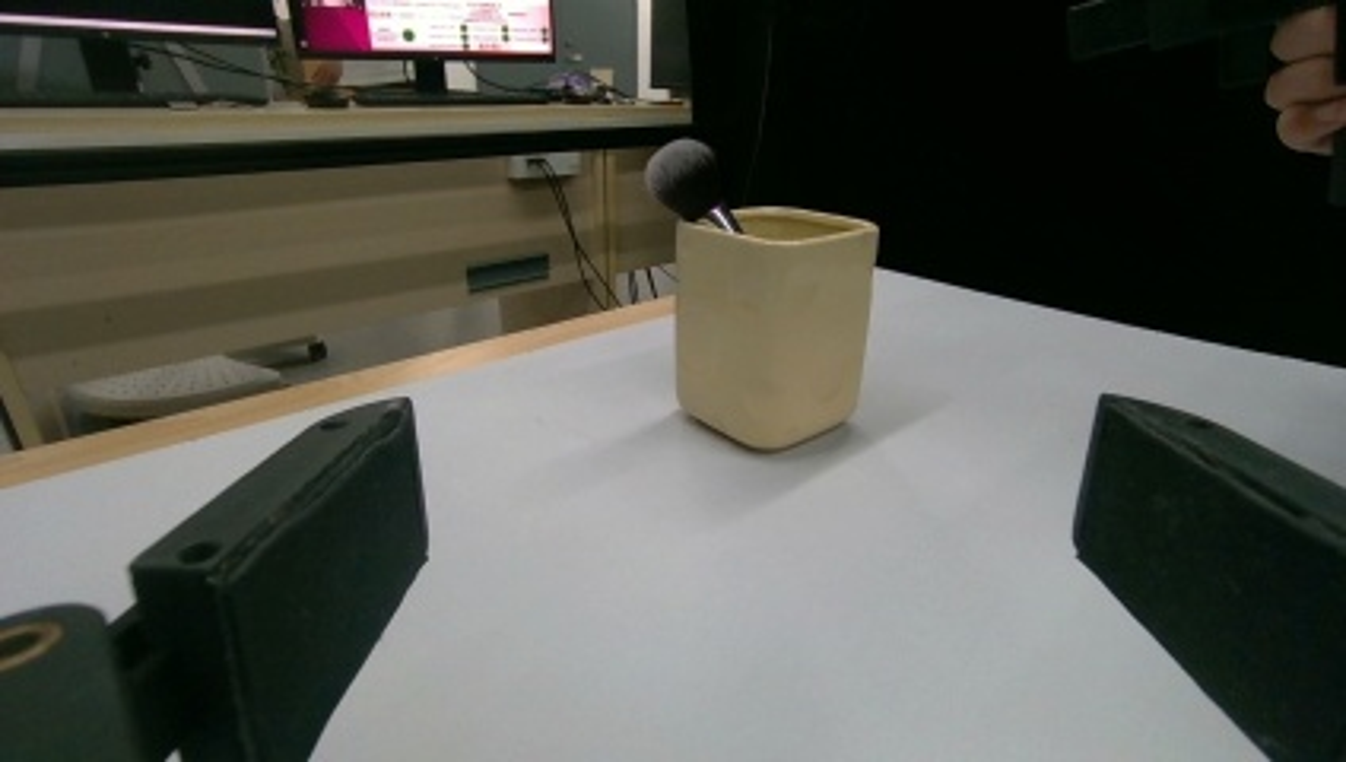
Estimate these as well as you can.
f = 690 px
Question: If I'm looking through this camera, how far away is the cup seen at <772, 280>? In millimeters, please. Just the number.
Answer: 310

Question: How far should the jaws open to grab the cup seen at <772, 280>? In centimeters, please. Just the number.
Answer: 9.7

